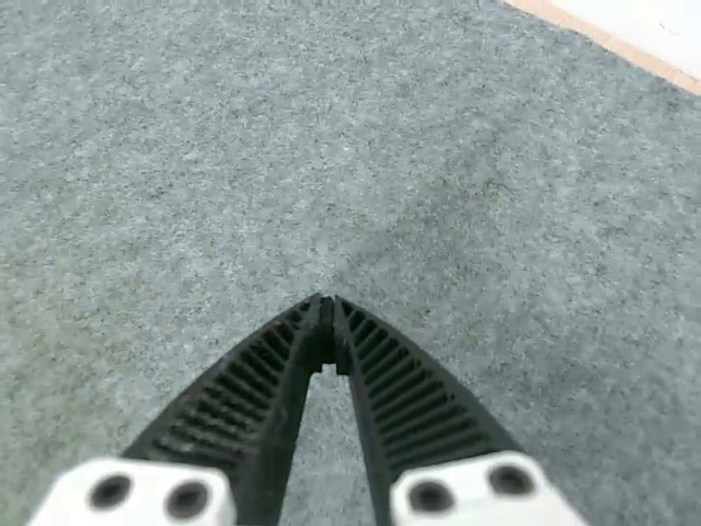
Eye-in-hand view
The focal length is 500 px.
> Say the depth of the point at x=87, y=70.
I'd estimate 28.2cm.
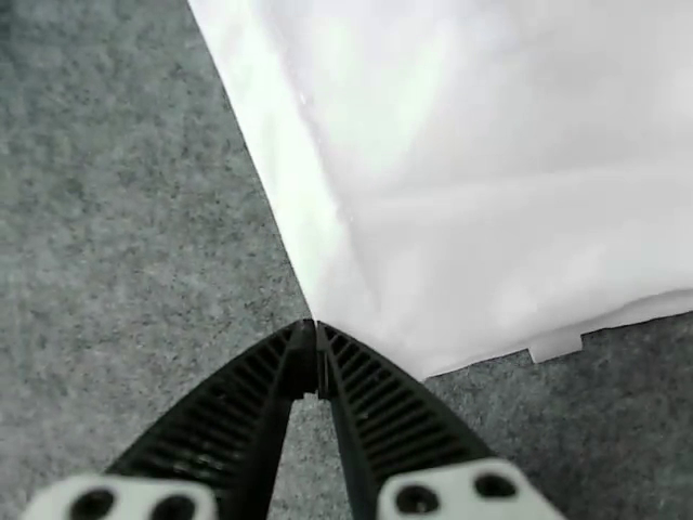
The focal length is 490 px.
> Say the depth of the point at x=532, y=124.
I'd estimate 13.7cm.
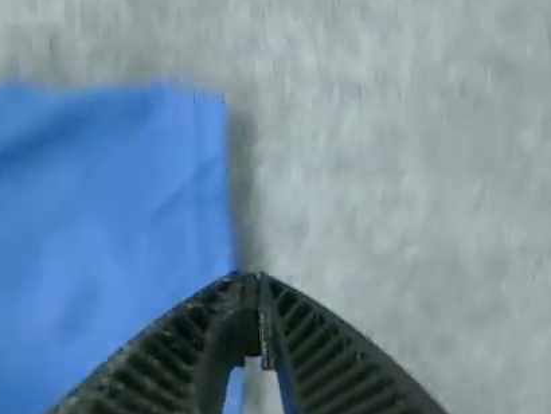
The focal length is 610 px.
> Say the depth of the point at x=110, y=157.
I'd estimate 25.3cm.
